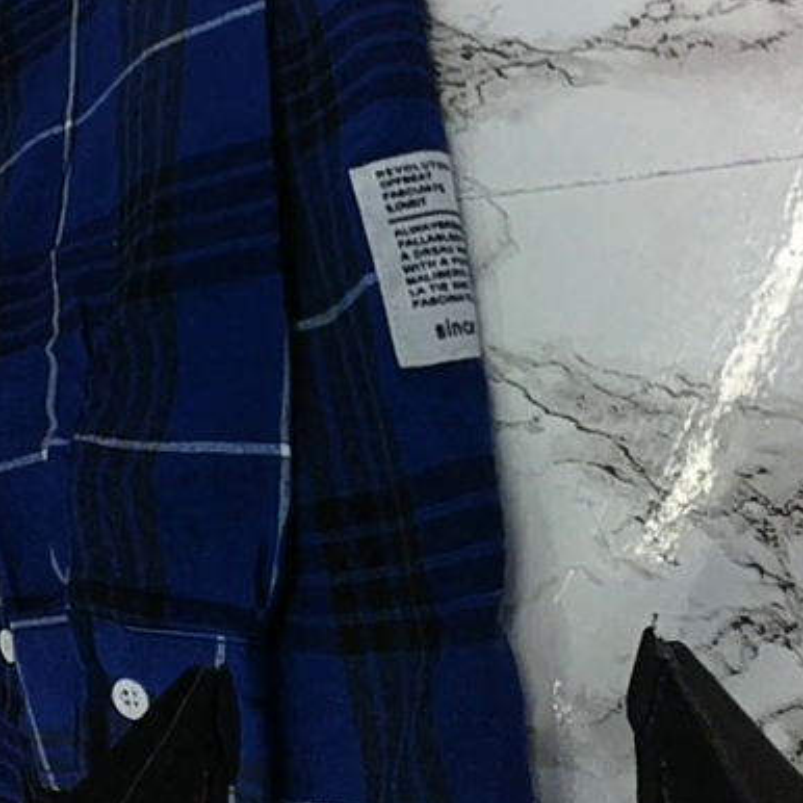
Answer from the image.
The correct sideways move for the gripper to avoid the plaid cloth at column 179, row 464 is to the right.
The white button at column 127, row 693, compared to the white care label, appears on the left side in the image.
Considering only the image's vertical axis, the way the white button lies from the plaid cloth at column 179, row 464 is down.
